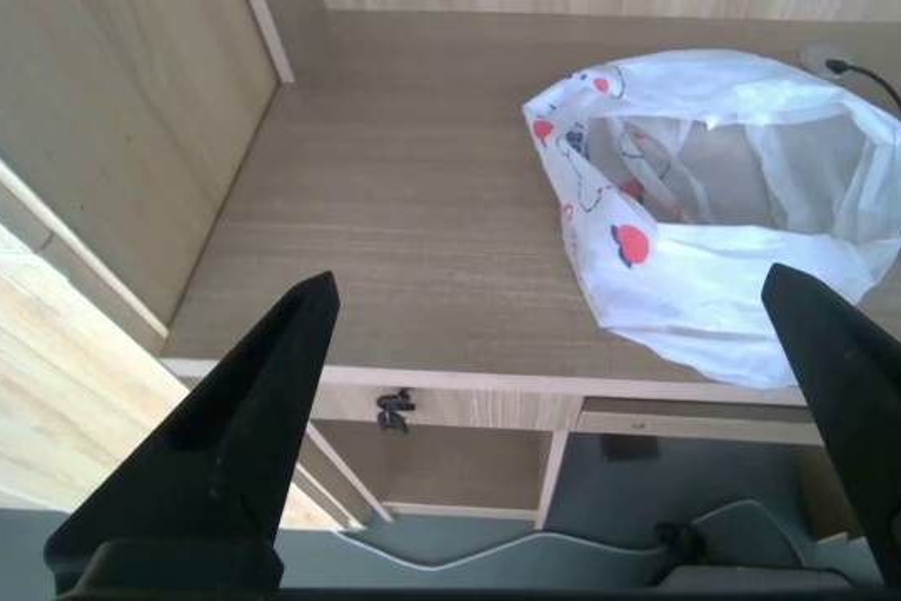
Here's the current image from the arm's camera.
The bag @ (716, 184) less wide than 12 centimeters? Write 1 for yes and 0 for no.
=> 0
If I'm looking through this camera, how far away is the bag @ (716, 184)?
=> I'd say 493 millimeters.
